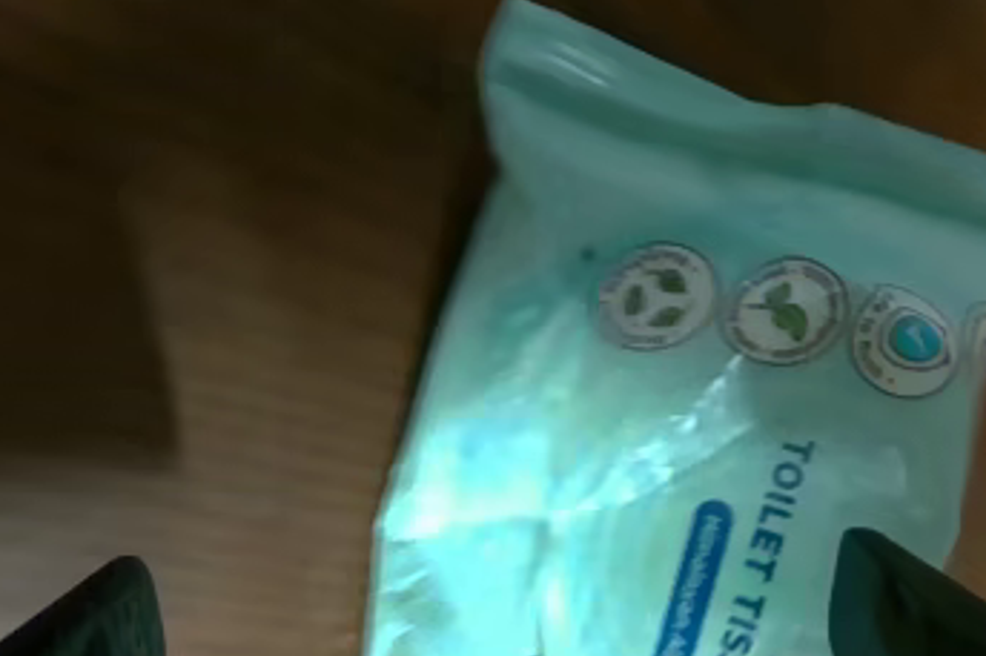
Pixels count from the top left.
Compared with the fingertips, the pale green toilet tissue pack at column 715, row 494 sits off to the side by 31 millimeters to the right.
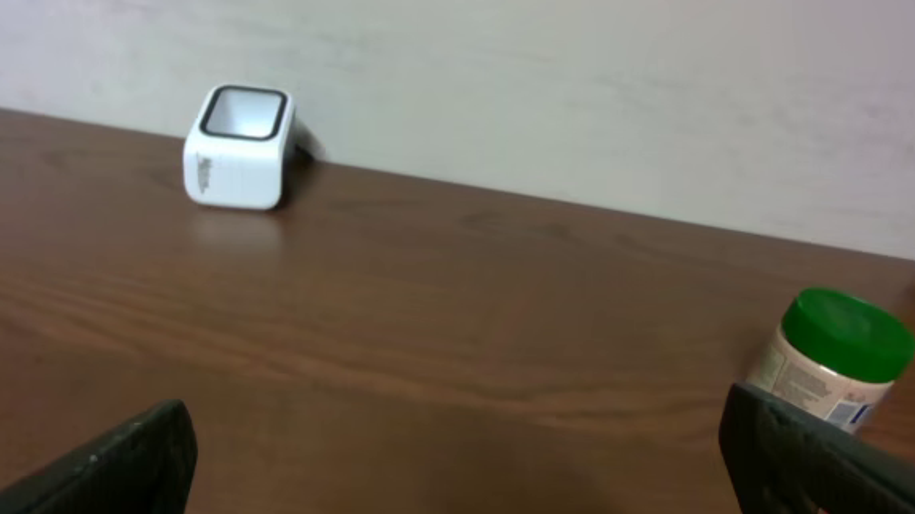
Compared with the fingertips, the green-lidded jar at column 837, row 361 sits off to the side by 228 millimeters to the right.
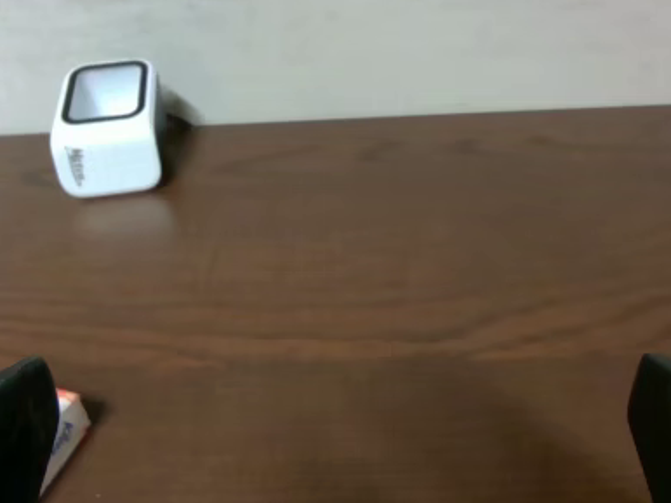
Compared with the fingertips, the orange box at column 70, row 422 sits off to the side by 44 millimeters to the left.
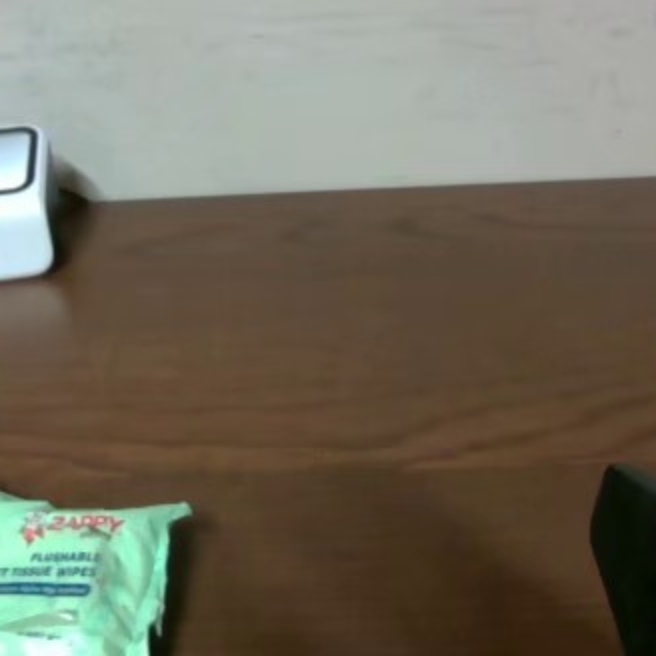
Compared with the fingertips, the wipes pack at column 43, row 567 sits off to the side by 82 millimeters to the left.
